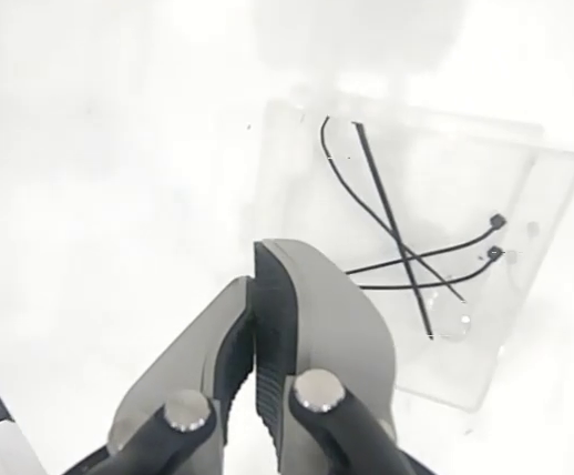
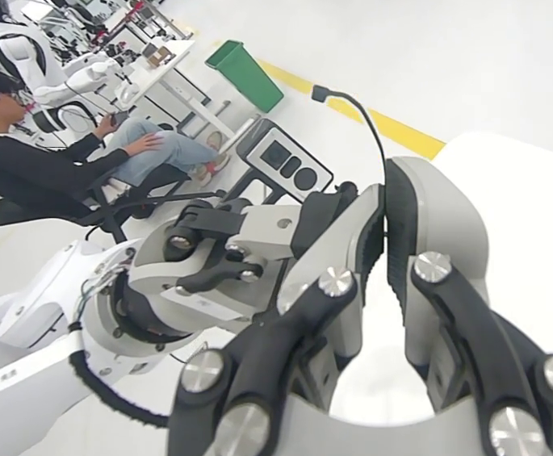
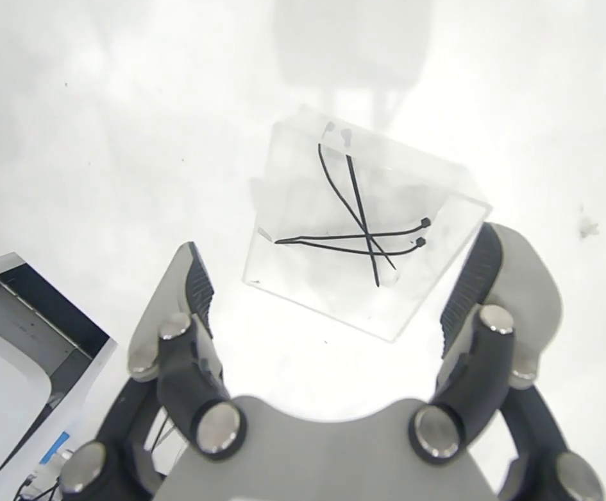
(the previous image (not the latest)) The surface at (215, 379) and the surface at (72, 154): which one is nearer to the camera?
the surface at (215, 379)
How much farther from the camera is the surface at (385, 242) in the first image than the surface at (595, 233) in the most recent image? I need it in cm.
7.4 centimeters
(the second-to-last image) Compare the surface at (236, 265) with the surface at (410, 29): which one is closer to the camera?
the surface at (236, 265)
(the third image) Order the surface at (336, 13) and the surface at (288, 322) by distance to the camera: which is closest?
the surface at (336, 13)
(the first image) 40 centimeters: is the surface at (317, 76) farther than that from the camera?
no
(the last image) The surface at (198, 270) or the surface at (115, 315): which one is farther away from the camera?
the surface at (115, 315)
